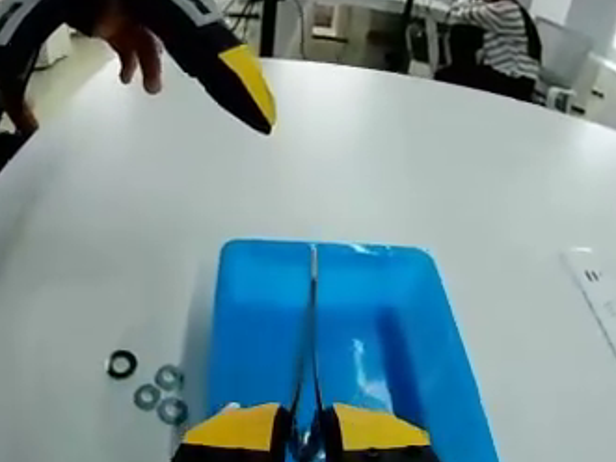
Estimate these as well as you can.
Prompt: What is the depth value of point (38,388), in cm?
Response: 17.6

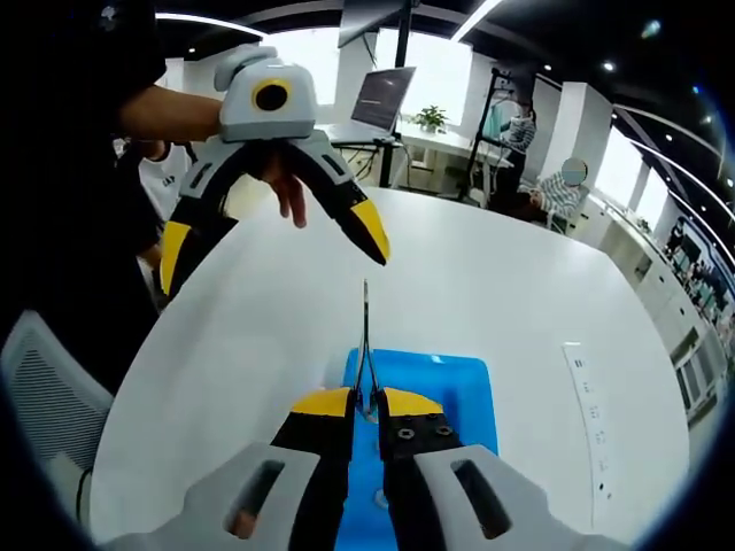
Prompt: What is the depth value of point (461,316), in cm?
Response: 30.2

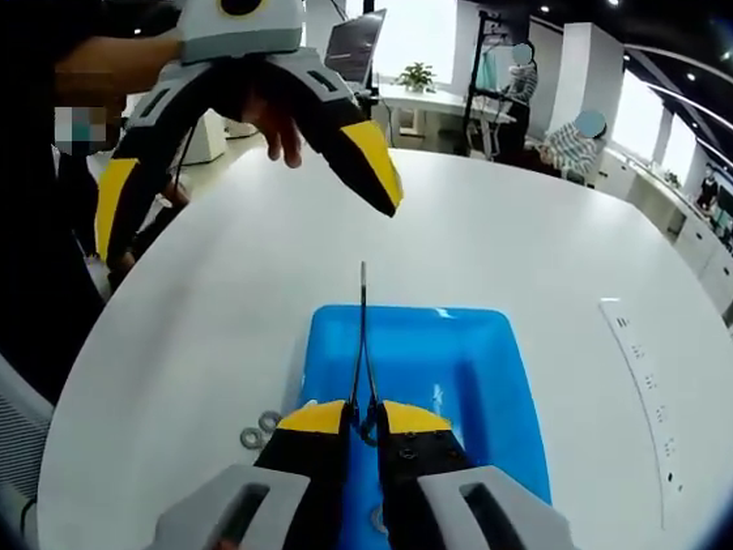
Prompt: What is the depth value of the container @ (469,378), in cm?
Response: 17.7

